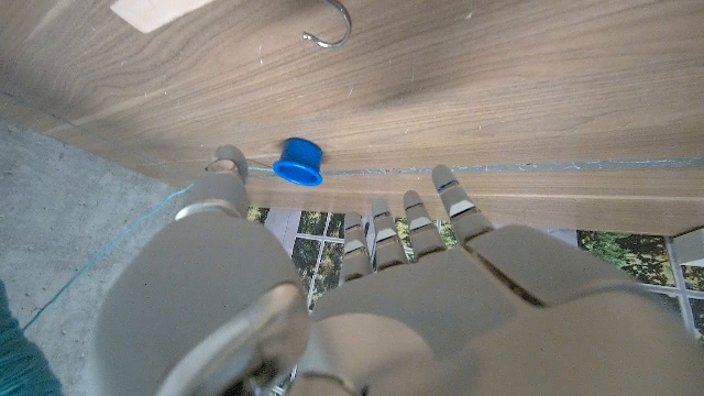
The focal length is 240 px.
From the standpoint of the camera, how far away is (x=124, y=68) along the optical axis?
1.047 ft

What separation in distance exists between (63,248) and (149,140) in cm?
46.5

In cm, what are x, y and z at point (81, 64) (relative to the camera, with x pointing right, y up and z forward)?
(-35.6, 17.3, 33.0)

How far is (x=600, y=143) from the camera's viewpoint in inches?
10.34

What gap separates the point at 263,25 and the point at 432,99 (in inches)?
6.87

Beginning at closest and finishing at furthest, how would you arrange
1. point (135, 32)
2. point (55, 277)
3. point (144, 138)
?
point (135, 32) < point (144, 138) < point (55, 277)

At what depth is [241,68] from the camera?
0.27 meters

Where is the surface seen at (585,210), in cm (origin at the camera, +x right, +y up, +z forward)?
(39.8, -1.0, 40.8)

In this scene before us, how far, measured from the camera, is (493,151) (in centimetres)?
31.5

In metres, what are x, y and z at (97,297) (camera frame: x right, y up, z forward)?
(-0.766, -0.264, 0.753)

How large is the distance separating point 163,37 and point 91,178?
747 millimetres

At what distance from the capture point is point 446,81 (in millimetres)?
233

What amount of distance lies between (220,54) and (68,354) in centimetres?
96.9

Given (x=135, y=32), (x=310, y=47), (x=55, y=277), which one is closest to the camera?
(x=310, y=47)

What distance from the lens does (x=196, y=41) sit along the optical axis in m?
0.25

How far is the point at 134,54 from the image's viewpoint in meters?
0.29

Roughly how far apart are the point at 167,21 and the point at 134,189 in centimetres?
82.5

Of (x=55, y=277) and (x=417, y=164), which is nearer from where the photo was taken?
(x=417, y=164)

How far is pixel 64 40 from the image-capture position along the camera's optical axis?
0.29 metres

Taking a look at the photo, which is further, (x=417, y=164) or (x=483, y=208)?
(x=483, y=208)

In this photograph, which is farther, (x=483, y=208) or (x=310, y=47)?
(x=483, y=208)

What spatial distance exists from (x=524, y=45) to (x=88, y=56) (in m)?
0.48

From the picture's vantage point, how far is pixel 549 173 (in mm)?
332
